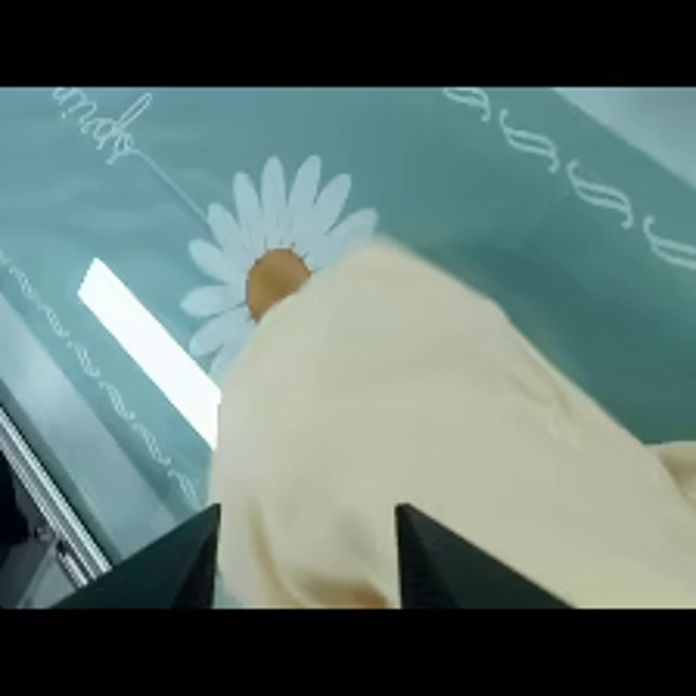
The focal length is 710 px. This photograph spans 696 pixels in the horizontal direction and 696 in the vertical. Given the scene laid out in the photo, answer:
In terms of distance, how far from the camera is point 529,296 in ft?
0.90

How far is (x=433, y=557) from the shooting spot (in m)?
0.16

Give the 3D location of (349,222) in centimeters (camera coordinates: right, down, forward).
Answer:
(2.1, -7.4, 32.2)

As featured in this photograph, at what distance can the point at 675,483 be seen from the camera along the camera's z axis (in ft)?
0.83

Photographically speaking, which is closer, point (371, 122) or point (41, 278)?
point (371, 122)

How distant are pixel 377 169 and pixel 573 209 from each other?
0.09 meters

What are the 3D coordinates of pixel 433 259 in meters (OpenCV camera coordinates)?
(0.055, -0.053, 0.299)

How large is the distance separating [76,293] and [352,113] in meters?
0.21

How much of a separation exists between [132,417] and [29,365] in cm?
10.4

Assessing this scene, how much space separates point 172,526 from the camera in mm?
404

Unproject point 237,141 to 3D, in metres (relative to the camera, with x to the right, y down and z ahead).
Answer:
(-0.032, -0.123, 0.358)

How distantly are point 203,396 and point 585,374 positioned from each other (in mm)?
197

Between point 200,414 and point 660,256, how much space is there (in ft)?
0.76

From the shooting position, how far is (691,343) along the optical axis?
244mm

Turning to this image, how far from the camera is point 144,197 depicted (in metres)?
0.40

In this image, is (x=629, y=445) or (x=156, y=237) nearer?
(x=629, y=445)

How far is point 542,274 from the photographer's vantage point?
272 millimetres

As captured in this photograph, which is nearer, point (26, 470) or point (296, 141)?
point (296, 141)

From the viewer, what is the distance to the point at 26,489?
1.580 feet

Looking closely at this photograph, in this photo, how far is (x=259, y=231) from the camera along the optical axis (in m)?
0.35

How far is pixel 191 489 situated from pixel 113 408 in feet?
0.25
